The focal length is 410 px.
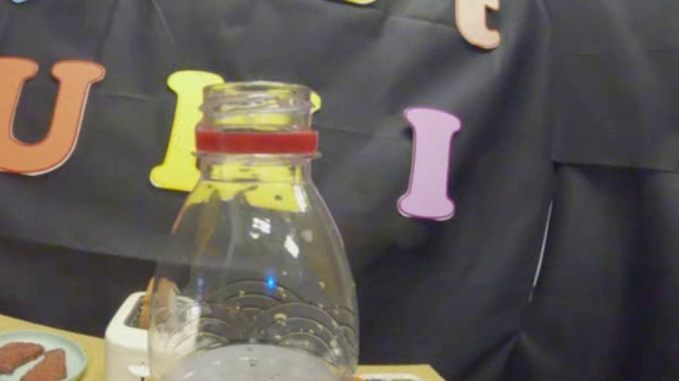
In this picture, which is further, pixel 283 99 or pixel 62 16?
pixel 62 16

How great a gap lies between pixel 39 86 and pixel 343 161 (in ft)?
2.41

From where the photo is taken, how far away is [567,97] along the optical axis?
44.36 inches

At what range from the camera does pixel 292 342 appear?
0.09m

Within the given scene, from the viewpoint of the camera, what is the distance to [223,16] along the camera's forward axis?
0.88 metres

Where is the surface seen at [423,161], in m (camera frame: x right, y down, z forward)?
(0.207, -0.082, 0.996)

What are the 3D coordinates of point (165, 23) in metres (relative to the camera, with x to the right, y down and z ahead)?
(-0.383, -0.462, 0.833)

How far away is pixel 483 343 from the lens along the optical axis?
106.9cm

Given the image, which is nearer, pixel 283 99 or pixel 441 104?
pixel 283 99

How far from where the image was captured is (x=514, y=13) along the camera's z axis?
1153 mm

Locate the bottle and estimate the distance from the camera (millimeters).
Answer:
(253, 343), 86 millimeters

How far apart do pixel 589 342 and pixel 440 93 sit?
86.3 centimetres

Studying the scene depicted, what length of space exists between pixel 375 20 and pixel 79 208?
0.89m

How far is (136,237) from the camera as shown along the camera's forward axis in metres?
0.78

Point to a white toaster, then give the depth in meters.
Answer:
[128,343], 0.438 meters

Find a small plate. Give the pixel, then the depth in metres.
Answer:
(30, 362), 0.479 metres

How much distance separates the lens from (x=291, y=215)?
9.4 cm

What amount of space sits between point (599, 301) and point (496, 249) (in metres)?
0.36

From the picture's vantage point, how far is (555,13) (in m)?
1.18
